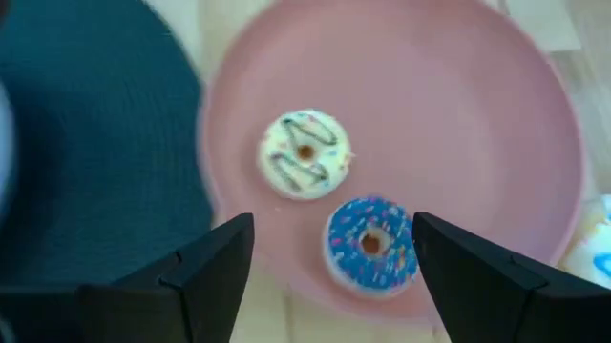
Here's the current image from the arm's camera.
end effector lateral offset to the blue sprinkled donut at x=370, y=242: right 2 centimeters
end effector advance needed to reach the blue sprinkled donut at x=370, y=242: 3 centimeters
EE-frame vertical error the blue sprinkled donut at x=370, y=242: down 2 centimeters
